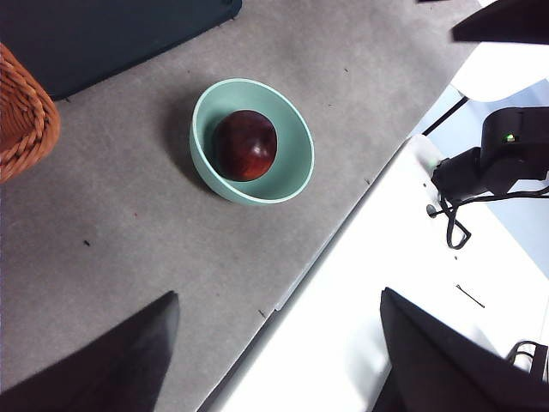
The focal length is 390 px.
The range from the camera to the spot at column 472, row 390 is 7 centimeters.
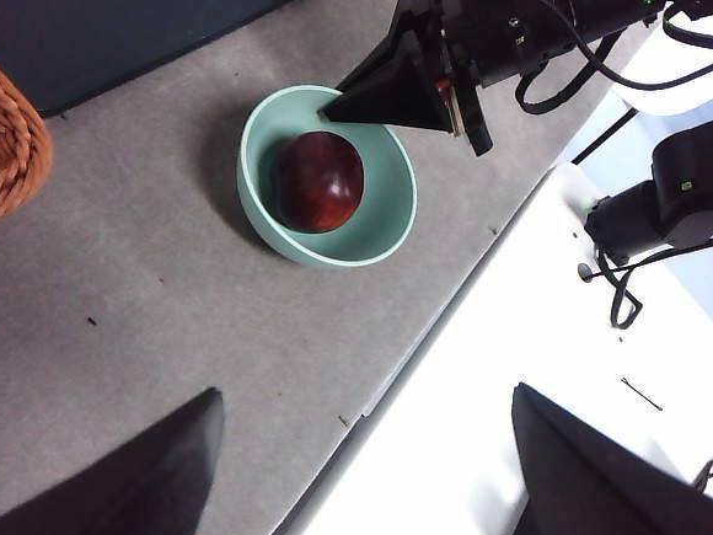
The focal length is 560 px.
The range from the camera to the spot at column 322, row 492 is 34 centimeters.
